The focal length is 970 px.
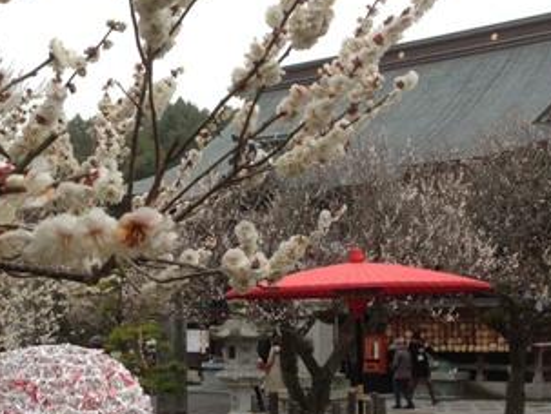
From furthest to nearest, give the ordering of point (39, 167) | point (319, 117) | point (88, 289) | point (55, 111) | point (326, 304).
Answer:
point (326, 304)
point (88, 289)
point (319, 117)
point (55, 111)
point (39, 167)

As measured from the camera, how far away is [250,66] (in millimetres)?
4386

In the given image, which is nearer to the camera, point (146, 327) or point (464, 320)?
point (146, 327)

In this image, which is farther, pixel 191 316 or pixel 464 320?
pixel 464 320

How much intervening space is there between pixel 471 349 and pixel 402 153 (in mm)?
6126

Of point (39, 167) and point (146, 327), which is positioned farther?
point (146, 327)

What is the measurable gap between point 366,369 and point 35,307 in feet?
54.3

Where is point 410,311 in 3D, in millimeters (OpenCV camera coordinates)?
(2984, 2339, 21773)

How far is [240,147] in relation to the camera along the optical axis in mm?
4144

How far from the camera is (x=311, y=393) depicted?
53.9 ft

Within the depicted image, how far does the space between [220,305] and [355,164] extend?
4.05 m

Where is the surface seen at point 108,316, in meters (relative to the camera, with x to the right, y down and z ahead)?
(-4.10, 2.70, 23.37)

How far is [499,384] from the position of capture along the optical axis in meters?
25.1

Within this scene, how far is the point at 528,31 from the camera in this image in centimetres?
3118

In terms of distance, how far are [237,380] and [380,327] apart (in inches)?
106

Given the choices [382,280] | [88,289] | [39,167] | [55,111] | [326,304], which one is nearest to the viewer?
[39,167]

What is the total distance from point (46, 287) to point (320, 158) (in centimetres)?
1410

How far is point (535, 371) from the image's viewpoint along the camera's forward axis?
2437 cm

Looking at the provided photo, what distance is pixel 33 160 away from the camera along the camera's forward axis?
3359 mm

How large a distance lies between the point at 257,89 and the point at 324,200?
15.2m

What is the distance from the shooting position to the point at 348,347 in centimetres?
1586

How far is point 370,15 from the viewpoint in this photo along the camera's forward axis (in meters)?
5.13

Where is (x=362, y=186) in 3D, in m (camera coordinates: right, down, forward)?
(1.67, -0.39, 18.94)
